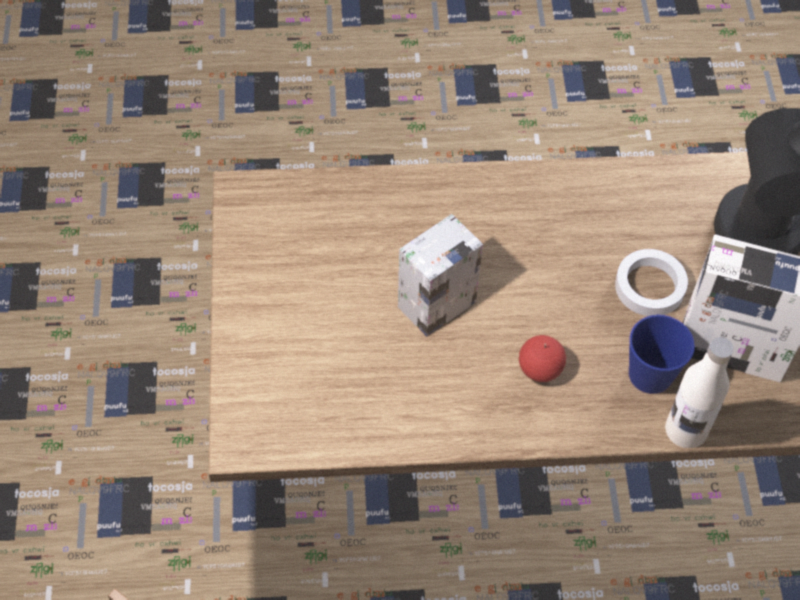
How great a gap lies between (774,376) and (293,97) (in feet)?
4.919

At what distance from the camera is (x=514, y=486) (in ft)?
8.658

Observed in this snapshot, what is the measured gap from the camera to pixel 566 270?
2.093 meters

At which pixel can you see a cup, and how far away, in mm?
(658, 351), 1999 mm

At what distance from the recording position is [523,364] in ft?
6.427

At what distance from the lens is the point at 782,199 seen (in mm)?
1970

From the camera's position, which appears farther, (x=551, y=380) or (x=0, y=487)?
(x=0, y=487)

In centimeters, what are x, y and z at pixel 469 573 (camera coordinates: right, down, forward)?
(12.8, 50.2, 254.6)

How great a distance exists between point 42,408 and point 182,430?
0.281 m

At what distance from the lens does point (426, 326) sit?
200.3 centimetres

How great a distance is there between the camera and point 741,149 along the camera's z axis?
307.9 cm

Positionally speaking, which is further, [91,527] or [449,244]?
[91,527]

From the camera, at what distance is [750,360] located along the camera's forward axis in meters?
1.973

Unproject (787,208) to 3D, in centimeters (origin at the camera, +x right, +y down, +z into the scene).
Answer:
(55.6, -13.1, 198.8)

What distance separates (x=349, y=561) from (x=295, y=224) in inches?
29.00

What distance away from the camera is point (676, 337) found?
1958 millimetres

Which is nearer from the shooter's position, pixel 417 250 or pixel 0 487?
pixel 417 250

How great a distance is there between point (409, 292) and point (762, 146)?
0.542 m
